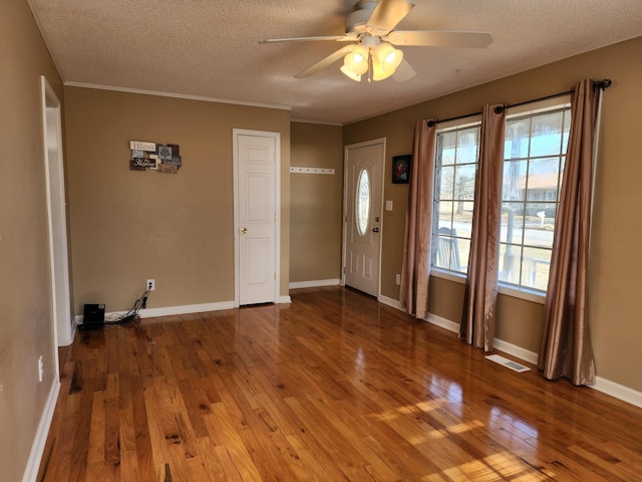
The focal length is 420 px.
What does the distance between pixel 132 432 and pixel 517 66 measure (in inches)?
150

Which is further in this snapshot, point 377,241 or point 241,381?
point 377,241

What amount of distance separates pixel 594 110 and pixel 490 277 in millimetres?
1501

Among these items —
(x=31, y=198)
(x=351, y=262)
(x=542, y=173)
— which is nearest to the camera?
(x=31, y=198)

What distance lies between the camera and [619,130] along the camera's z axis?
2.83m

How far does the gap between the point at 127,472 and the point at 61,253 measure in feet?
7.61

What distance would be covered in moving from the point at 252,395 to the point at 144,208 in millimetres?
2569

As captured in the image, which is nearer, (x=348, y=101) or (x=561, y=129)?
(x=561, y=129)

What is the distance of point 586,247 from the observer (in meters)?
2.94

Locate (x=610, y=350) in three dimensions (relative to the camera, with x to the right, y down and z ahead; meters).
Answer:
(2.02, 0.77, 2.91)

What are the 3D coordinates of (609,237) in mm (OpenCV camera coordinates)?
(2011, -24, 2902)

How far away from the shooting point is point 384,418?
102 inches

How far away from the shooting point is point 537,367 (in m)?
3.32

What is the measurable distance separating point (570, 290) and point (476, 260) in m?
0.86

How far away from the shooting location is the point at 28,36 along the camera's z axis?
2.38m

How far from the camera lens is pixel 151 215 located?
4.51m

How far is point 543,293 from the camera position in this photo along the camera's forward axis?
340cm

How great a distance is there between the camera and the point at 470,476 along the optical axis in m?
2.06

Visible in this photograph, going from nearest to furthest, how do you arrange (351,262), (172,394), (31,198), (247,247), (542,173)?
1. (31,198)
2. (172,394)
3. (542,173)
4. (247,247)
5. (351,262)

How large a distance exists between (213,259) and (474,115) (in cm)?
318

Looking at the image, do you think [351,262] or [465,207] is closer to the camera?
[465,207]

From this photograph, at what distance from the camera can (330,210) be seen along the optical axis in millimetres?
6242

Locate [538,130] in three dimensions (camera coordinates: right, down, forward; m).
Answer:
(1.78, -0.91, 3.41)
